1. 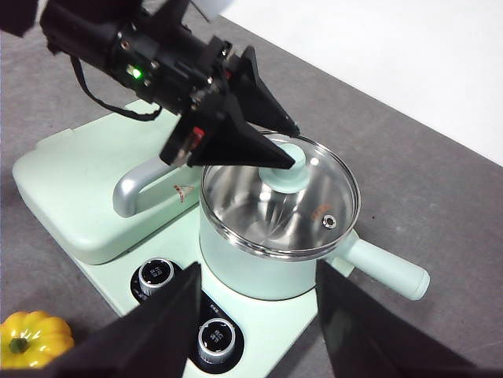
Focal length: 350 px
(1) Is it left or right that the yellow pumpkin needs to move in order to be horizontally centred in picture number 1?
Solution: right
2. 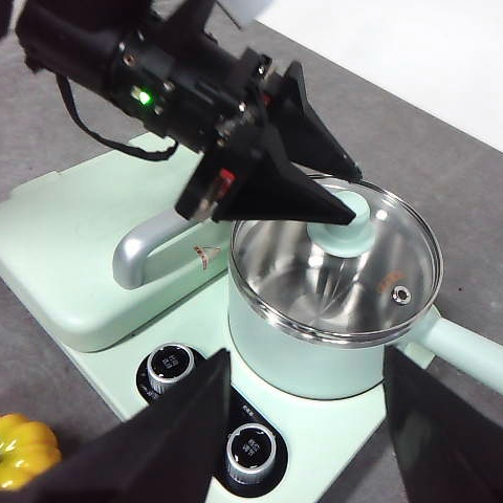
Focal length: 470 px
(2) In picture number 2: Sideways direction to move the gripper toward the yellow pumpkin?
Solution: left
